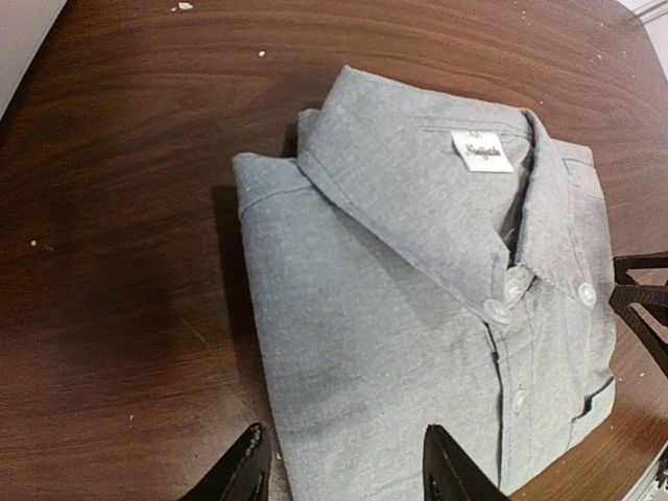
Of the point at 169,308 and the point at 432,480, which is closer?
the point at 432,480

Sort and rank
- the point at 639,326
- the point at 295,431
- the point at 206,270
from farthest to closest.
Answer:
the point at 639,326 → the point at 206,270 → the point at 295,431

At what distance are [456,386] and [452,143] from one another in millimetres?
109

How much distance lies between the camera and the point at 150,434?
0.430ft

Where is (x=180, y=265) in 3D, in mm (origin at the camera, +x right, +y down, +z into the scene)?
(-70, 2, 141)

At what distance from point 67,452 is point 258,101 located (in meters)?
0.196

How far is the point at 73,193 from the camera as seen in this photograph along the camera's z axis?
12.4 cm

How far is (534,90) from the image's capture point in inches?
8.83

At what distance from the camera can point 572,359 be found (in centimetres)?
18.0

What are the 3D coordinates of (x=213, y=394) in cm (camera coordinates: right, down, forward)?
(-5.8, 5.9, 14.3)

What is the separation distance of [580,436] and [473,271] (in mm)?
182

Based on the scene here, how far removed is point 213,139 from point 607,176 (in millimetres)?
325

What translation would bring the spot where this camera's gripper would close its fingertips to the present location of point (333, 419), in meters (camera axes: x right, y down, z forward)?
(-0.005, 0.007, 0.031)

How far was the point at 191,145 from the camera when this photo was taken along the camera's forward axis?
0.144m

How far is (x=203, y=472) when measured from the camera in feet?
0.452

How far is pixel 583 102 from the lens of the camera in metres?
0.251

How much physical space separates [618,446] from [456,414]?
0.302 meters

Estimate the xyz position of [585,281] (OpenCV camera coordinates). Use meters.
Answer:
(0.126, 0.010, 0.153)

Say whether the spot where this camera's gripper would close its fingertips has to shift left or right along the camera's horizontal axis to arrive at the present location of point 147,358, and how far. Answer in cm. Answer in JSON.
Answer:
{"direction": "left", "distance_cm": 8.6}

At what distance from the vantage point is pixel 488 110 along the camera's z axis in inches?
6.54

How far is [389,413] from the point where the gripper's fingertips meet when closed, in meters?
0.043

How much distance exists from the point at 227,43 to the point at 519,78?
20.7 cm

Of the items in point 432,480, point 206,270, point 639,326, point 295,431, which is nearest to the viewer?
point 432,480

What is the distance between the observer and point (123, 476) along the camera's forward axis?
0.407 feet

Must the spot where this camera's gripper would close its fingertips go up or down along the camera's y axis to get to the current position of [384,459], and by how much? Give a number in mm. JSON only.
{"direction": "down", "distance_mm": 30}

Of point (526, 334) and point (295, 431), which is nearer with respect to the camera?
point (295, 431)

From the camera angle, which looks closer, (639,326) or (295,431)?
(295,431)
